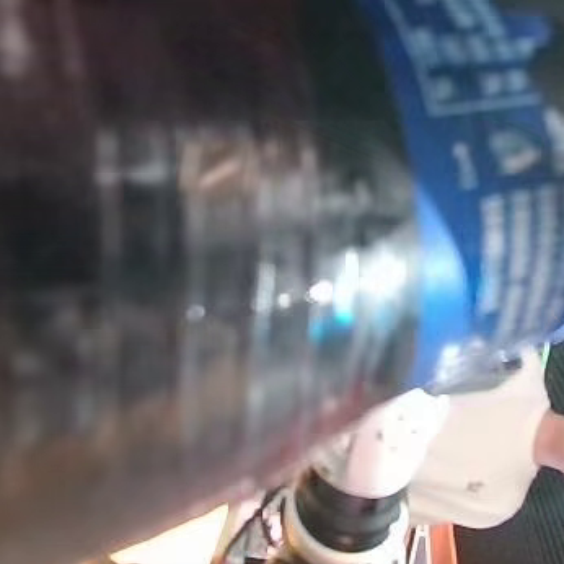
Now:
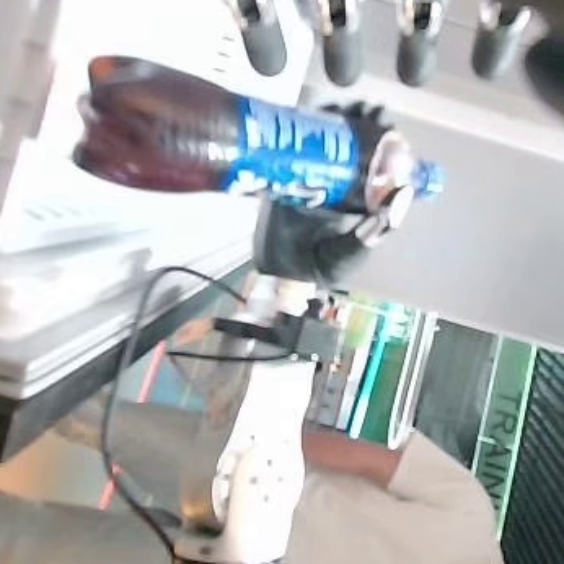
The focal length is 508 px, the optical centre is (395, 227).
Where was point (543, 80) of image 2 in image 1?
on the gripper
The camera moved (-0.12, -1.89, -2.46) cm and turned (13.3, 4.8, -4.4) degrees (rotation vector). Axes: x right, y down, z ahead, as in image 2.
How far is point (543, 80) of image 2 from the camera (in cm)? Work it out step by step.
In image 1: it moves with the camera, so can't triangulate
Depth ≈ 7.0 cm
